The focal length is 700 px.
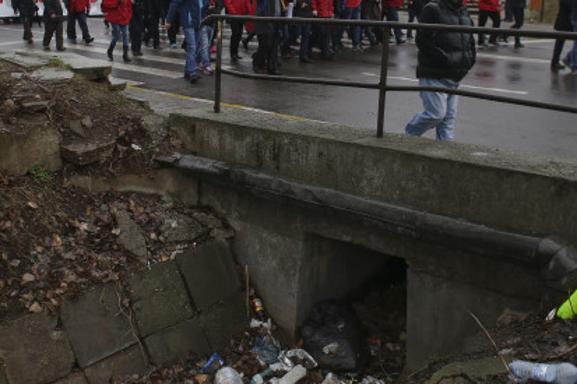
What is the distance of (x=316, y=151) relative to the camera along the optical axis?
233 inches

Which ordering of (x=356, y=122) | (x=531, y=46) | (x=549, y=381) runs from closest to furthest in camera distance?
(x=549, y=381)
(x=356, y=122)
(x=531, y=46)

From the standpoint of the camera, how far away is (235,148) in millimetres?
6476

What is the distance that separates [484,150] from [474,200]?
1.67 feet

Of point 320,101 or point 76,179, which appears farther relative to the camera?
point 320,101

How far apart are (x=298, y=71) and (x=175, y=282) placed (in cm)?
813

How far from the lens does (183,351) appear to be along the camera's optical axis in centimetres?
590

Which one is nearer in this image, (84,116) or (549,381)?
(549,381)

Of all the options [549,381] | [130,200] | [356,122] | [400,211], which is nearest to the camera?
[549,381]

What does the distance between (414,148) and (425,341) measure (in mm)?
1564

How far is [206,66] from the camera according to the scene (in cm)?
1231

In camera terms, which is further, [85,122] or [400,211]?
[85,122]

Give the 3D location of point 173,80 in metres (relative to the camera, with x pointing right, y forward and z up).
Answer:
(-1.92, 11.76, 1.87)

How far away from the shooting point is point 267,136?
6210 mm

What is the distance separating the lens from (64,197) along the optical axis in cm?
601

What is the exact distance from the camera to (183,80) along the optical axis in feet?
38.4

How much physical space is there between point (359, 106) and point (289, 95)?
4.17 feet

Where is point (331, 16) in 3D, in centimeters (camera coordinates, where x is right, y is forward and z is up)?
(97, 1609, 398)

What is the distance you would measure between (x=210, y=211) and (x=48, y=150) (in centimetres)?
162

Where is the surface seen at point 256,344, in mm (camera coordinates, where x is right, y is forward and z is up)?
(-293, 6365, -1382)

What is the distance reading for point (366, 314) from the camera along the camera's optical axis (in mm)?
6813

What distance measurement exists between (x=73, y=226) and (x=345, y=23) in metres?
2.77

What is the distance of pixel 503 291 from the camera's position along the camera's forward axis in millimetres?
5208
